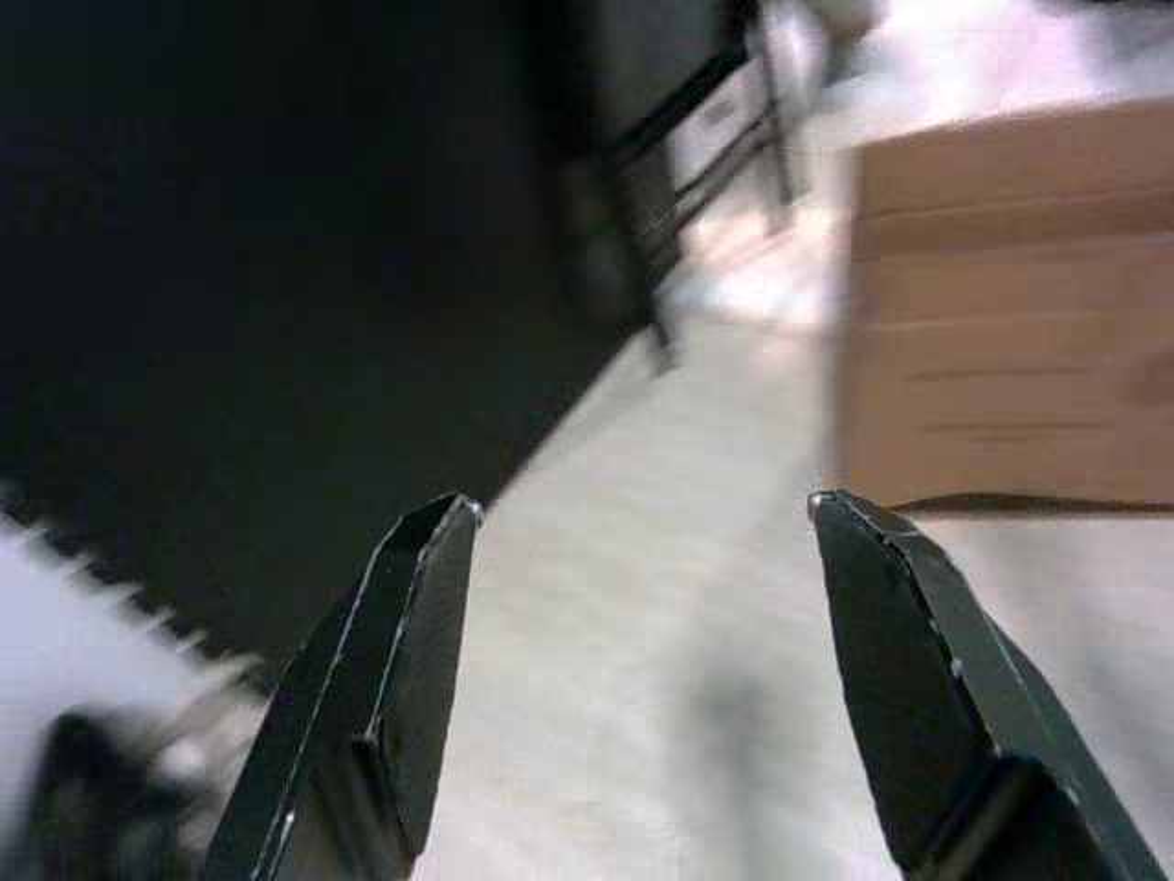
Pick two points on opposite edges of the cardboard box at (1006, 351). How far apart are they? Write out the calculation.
Physical span ~ 41.2 cm
Endpoints: (1006, 120), (1006, 494)
Span in the image = 494 - 120 = 374 px
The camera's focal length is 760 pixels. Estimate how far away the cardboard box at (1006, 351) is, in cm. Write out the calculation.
Distance from the camera = focal length * physical span / span in the image = 760 * 41.2 / 374 = 83.7 cm
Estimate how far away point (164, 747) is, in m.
0.874
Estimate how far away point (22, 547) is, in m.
0.687
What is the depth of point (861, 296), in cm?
80.2
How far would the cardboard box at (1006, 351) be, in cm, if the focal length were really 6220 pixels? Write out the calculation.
Distance from the camera = focal length * physical span / span in the image = 6220 * 41.2 / 374 = 685.2 cm
